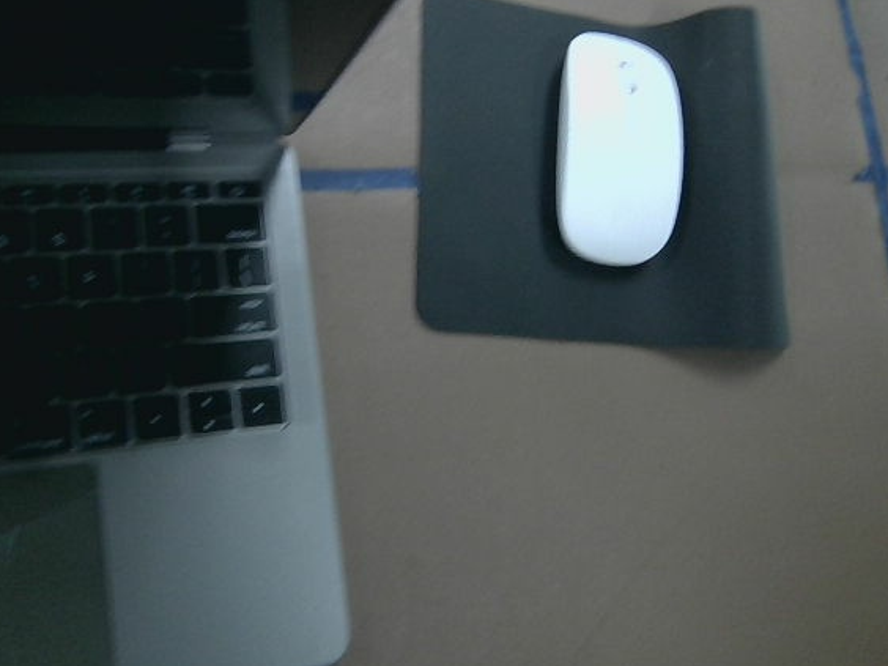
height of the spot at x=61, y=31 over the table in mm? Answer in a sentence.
Relative to the table, the height of the spot at x=61, y=31 is 99 mm.
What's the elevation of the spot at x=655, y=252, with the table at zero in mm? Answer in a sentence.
The spot at x=655, y=252 is 15 mm above the table.
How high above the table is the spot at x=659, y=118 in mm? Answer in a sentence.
The spot at x=659, y=118 is 25 mm above the table.
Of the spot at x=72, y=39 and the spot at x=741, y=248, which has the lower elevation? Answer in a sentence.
The one that's lower is the spot at x=741, y=248.
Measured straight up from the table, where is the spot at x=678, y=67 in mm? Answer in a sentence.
Measured up from the table, the spot at x=678, y=67 is at 16 mm.
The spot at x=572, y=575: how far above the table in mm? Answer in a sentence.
The spot at x=572, y=575 is 0 mm above the table.
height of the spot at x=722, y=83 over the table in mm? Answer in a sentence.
Relative to the table, the height of the spot at x=722, y=83 is 26 mm.
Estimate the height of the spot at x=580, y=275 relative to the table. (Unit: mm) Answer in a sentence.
Measured up from the table, the spot at x=580, y=275 is at 0 mm.
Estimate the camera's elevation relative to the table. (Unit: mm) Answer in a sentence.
The camera is 302 mm above the table.
